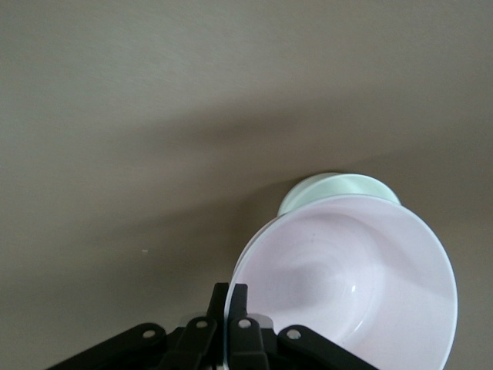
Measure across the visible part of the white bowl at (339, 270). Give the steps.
Physical size ≈ 11.5 cm
Opposite edges: (253, 238), (457, 311)
Size in pixels = √((457 - 253)² + (311 - 238)²) = 217 px
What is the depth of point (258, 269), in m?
0.18
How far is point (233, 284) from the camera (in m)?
0.15
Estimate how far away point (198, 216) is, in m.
0.29
